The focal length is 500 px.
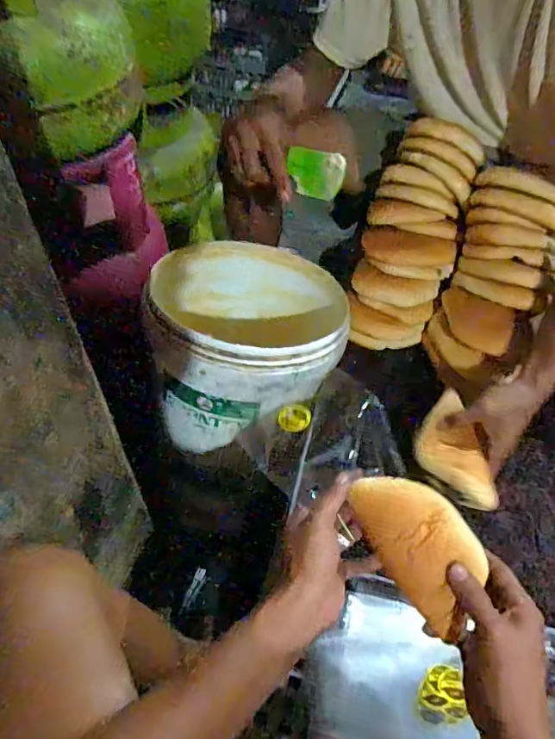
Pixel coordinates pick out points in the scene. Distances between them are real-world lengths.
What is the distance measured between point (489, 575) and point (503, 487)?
26.8 centimetres

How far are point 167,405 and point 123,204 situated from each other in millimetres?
293

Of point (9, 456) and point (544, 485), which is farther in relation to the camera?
point (544, 485)

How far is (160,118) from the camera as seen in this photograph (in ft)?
2.71

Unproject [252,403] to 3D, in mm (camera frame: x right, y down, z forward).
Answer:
(-36, 48, 700)

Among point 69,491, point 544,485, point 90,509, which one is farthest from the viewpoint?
point 544,485

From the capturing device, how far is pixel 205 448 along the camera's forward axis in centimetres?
77.5

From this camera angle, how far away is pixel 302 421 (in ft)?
1.73

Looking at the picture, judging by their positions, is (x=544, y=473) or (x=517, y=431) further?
(x=544, y=473)

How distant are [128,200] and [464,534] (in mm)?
586

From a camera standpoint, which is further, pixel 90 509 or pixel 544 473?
pixel 544 473

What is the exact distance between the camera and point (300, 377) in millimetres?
675

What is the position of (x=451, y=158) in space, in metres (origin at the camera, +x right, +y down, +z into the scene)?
(0.255, -0.310, 0.736)

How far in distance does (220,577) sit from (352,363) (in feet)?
1.34

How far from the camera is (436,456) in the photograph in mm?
621

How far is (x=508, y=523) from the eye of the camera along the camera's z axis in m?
0.66

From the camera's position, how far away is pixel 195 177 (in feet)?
3.07

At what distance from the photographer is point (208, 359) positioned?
0.63 metres

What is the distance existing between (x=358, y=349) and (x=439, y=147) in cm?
32.3

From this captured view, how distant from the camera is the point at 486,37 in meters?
0.70

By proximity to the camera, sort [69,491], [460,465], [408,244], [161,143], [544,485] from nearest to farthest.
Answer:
1. [69,491]
2. [460,465]
3. [544,485]
4. [408,244]
5. [161,143]

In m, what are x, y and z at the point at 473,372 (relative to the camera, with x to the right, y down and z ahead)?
(0.285, 0.004, 0.729)

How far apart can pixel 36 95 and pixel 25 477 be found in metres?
0.39
